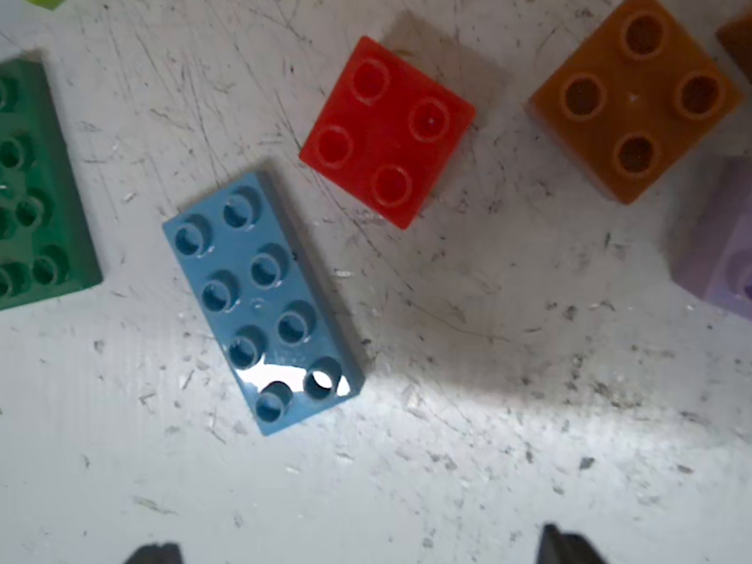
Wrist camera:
### Quick one: depth of the table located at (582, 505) (mm)? No need to be exact. Just the number.
160

### Jaw opening for the light blue oblong brick (mm)? No need to be exact. Just the number.
33

### Give an estimate of the overall length of the light blue oblong brick. Give it in mm. No need to be exact. Just the number.
65

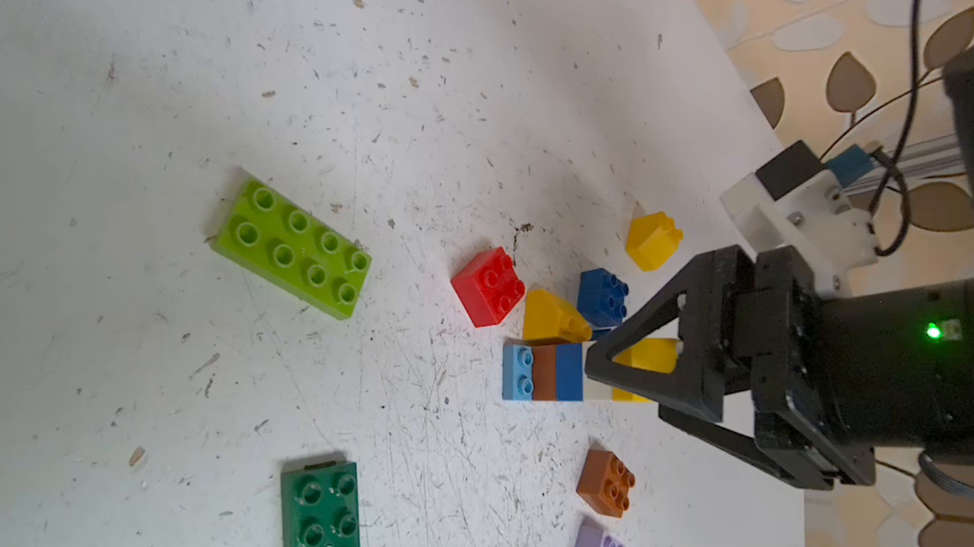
### Quick one: depth of the red brick (mm)? No need to be exact. Just the number.
284

### Jaw opening for the red brick (mm)? No need to be exact. Just the number.
36

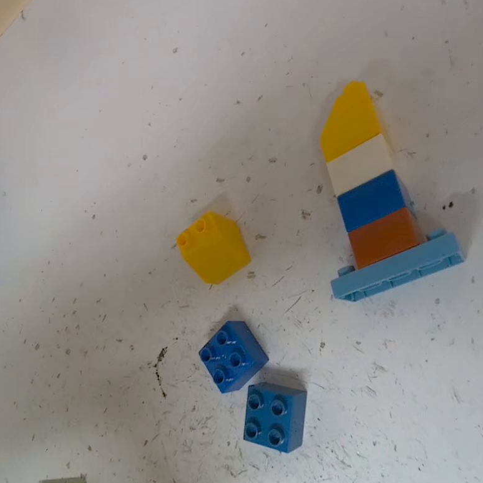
### Quick one: depth of the yellow brick (mm)? No need to be exact. Just the number.
270

### Jaw opening for the yellow brick (mm)? No need to be exact. Just the number.
40

